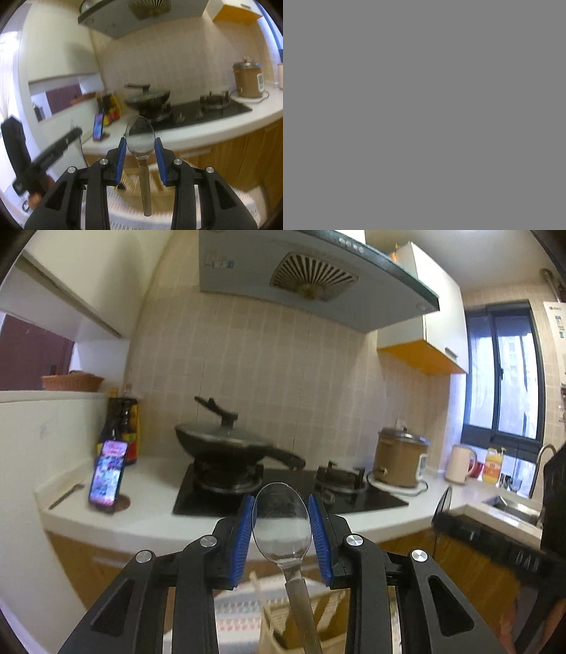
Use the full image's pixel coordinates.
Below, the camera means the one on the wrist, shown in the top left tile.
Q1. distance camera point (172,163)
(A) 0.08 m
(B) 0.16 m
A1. A

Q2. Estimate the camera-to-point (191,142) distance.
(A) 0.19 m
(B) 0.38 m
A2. B

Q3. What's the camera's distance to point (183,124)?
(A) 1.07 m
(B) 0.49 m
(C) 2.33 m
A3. B

